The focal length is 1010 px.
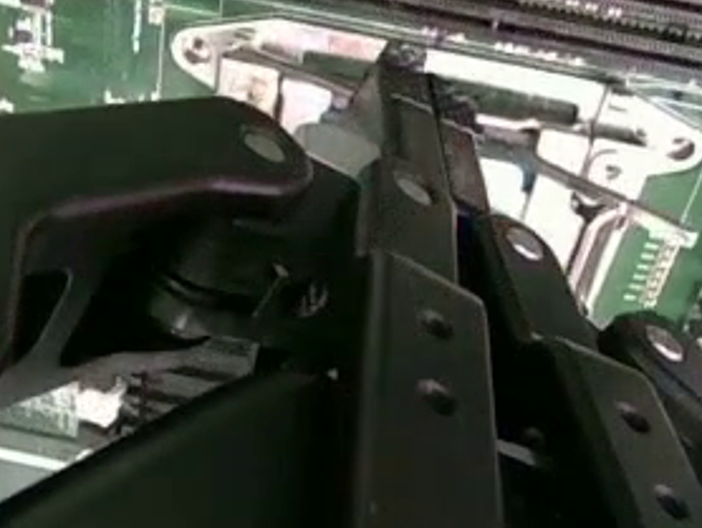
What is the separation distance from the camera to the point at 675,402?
0.366 ft

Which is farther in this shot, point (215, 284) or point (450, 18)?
point (450, 18)

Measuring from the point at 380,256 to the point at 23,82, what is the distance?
0.127 metres

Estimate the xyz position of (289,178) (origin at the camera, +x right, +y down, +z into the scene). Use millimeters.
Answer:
(-7, -9, 109)

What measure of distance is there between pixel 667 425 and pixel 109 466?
0.173 ft

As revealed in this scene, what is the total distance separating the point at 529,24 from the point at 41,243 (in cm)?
11.3

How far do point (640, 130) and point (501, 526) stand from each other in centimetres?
13.1

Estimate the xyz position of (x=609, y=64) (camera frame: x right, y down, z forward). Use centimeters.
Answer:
(4.7, -3.6, 18.1)

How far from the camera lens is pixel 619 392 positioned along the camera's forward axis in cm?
9.7

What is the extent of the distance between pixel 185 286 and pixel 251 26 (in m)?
0.090

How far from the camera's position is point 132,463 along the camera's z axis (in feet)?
0.240

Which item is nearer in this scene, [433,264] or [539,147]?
[433,264]

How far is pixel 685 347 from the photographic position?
4.85 inches

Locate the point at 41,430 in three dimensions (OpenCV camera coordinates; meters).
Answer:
(-0.078, 0.042, 0.255)

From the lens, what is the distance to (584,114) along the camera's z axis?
0.615 ft

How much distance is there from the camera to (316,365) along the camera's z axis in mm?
95

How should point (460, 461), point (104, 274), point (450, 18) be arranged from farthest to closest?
1. point (450, 18)
2. point (104, 274)
3. point (460, 461)

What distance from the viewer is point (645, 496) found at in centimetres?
8.4

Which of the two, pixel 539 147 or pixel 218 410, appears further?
pixel 539 147

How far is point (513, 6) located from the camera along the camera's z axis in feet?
0.575

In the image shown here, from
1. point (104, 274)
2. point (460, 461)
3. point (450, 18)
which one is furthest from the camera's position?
point (450, 18)

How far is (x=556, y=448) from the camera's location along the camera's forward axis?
0.307 ft

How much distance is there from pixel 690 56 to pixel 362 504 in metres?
0.133
